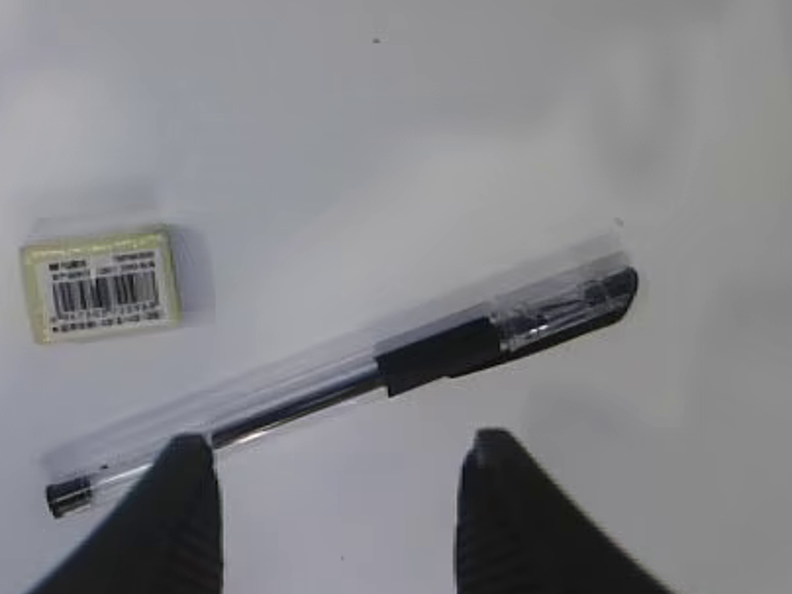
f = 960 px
[request] Grasp planning: width of the eraser? Reply in plain English.
[reply] Measured across, the eraser comes to 2.2 cm.
[request] Give me the longest visible dimension of the eraser. Reply in plain English.
[reply] The estimate for the length of the eraser is 3.2 cm.
[request] Camera-to-eraser range? Reply in plain English.
[reply] The eraser has a depth from the camera of 21.2 cm.
